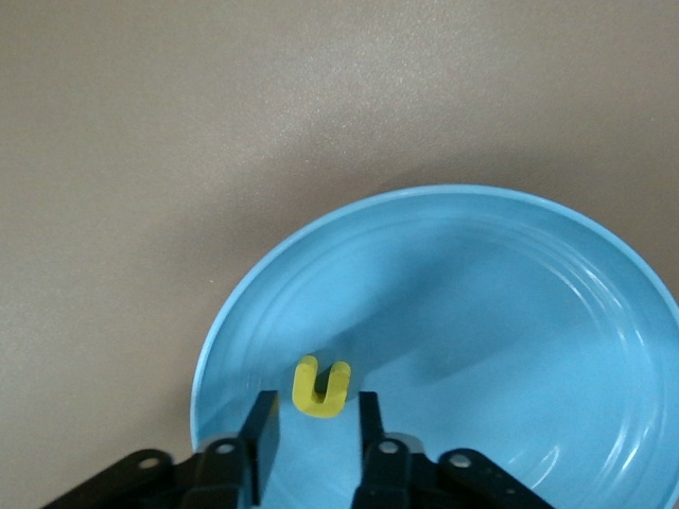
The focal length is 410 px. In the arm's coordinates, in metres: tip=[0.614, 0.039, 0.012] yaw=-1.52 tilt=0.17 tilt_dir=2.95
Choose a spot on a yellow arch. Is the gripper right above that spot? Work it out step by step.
Yellow arch: pixel (319, 407)
Where the gripper would land: (318, 404)
Offset right in the image ≈ 0.000 m
Offset up in the image ≈ -0.001 m
Image right, in the arm's axes = (cos(yaw), sin(yaw)) = (cos(-1.52), sin(-1.52)) = (0.051, -0.999)
Image up, in the arm's axes = (-sin(yaw), cos(yaw)) = (0.999, 0.051)
Move = offset right × image right + offset up × image up = 0.000 × (0.051, -0.999) + (-0.001) × (0.999, 0.051) = (-0.001, 0.000) m
New position = tip + move = (0.614, 0.039) + (-0.001, 0.000) = (0.613, 0.039) m
Length of the move = √((-0.001)² + 0.000²) = 0.001 m
Lined up (within 0.02 m)? 0.001 < 0.02, so yes
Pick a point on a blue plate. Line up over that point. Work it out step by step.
Blue plate: pixel (509, 317)
Where the gripper would land: (318, 404)
Offset right in the image ≈ 0.079 m
Offset up in the image ≈ 0.035 m
Image right, in the arm's axes = (cos(yaw), sin(yaw)) = (cos(-1.52), sin(-1.52)) = (0.051, -0.999)
Image up, in the arm's axes = (-sin(yaw), cos(yaw)) = (0.999, 0.051)
Move = offset right × image right + offset up × image up = 0.079 × (0.051, -0.999) + 0.035 × (0.999, 0.051) = (0.039, -0.077) m
New position = tip + move = (0.614, 0.039) + (0.039, -0.077) = (0.653, -0.038) m
Length of the move = √(0.039² + (-0.077)²) = 0.086 m
Lined up before the move (within 0.02 m)? 0.086 ≥ 0.02, so no
